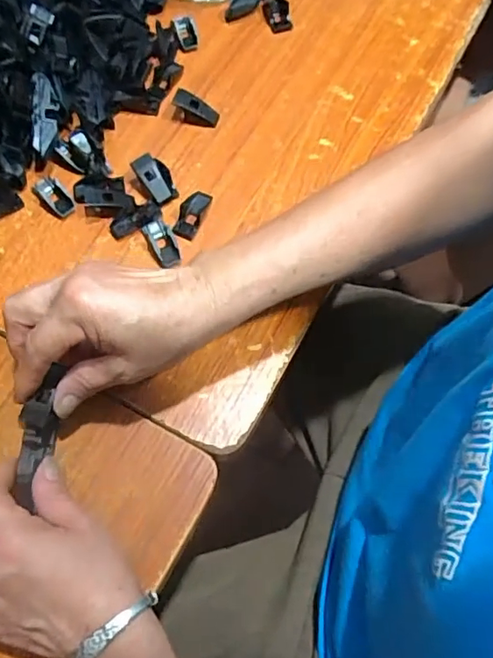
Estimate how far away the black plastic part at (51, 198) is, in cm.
42.4
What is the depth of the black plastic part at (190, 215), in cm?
41.9
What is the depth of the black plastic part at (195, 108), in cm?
44.7
